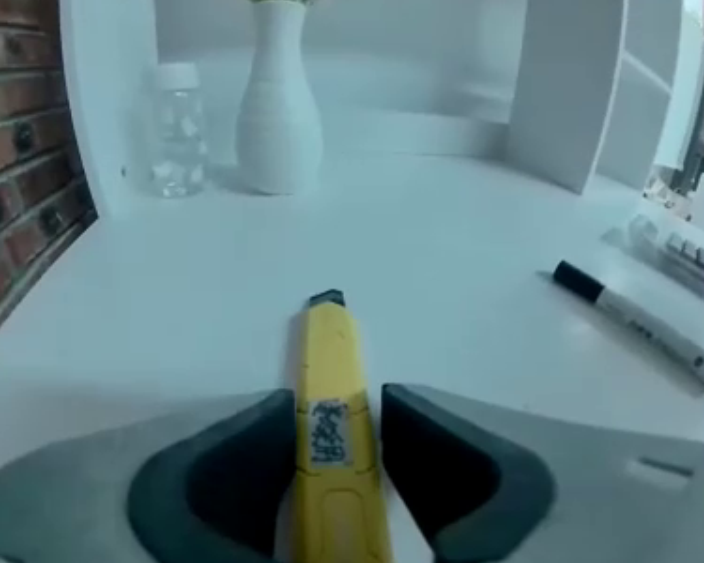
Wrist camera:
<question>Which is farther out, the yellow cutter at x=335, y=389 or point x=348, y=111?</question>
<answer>My answer is point x=348, y=111.</answer>
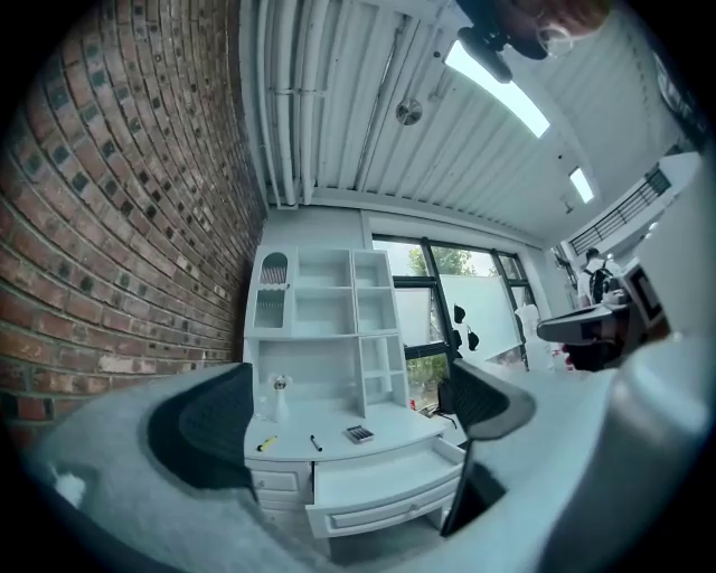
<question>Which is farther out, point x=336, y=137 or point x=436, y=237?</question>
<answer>My answer is point x=436, y=237.</answer>
